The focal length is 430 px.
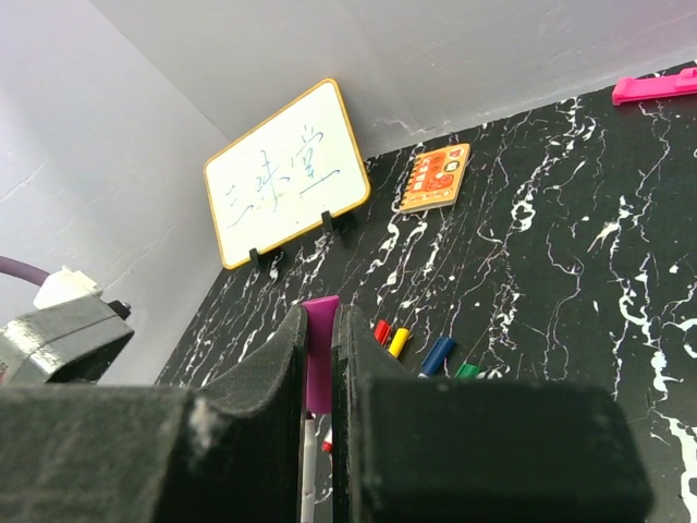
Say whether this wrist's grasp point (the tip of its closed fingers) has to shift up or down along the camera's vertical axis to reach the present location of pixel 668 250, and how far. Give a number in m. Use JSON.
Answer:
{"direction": "up", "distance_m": 0.029}

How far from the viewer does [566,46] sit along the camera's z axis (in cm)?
48.2

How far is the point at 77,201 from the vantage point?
2.190 feet

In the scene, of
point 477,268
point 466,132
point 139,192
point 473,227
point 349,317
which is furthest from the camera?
point 139,192

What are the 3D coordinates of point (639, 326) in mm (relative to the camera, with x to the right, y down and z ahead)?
(212, 44, 309)

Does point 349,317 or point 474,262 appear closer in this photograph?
point 349,317

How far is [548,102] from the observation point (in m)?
0.523

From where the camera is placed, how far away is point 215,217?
0.750 m

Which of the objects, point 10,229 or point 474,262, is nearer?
point 474,262

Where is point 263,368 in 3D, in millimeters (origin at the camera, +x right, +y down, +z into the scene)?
(-18, 21, 88)

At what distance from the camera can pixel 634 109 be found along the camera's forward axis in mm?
434

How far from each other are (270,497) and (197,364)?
635 mm

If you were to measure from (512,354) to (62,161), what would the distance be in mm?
694

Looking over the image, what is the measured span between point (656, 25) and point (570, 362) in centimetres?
36.6

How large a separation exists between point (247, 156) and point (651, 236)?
585 mm

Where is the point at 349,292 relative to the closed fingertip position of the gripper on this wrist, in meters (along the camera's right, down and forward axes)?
(0.008, 0.017, 0.387)

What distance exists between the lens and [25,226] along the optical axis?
0.618 m

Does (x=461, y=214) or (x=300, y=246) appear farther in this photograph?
(x=300, y=246)

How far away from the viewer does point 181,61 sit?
737 mm

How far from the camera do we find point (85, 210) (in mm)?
674

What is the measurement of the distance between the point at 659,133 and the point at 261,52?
0.542m

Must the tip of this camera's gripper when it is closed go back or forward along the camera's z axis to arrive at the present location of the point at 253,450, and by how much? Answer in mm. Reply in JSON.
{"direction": "back", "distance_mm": 97}

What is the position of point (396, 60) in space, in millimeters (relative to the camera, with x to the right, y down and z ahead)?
(65, -280, 583)

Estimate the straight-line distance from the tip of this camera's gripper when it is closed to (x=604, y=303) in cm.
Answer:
27.9

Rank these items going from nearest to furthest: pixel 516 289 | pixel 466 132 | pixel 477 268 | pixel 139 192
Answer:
pixel 516 289 < pixel 477 268 < pixel 466 132 < pixel 139 192

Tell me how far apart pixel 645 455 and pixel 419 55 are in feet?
2.007

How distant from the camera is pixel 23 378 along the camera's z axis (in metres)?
0.136
